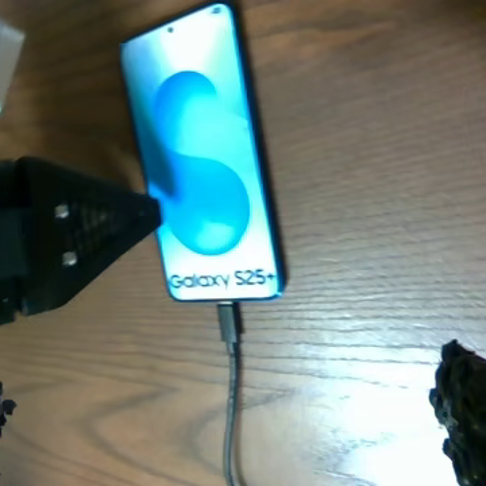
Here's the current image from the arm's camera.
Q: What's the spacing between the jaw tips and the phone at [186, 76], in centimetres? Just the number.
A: 18.5
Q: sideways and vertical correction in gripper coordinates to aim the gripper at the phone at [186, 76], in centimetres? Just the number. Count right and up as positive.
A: -0.8, 5.4
